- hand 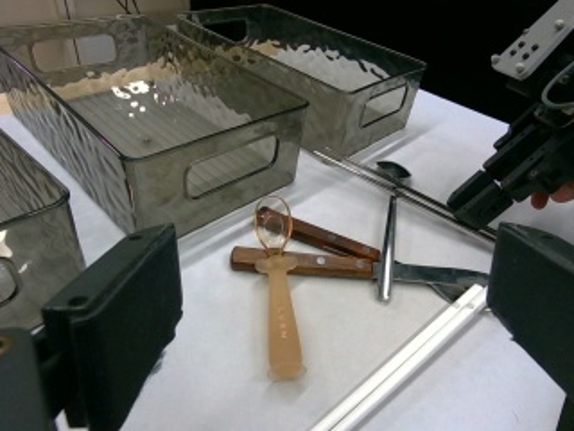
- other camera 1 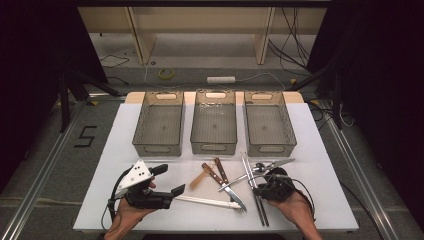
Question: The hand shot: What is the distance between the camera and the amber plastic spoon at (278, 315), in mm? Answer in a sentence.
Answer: The amber plastic spoon at (278, 315) sits 224 millimetres from the camera.

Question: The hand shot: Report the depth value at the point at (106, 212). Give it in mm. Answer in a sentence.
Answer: The camera sees the point at (106, 212) at a depth of 293 millimetres.

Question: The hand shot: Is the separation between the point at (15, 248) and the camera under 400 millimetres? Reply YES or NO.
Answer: YES

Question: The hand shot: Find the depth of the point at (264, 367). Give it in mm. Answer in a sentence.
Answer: The distance between the lens and the point at (264, 367) is 217 millimetres.

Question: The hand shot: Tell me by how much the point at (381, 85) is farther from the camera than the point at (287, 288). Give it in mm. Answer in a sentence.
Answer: Relative to the point at (287, 288), the point at (381, 85) is further back by 123 millimetres.

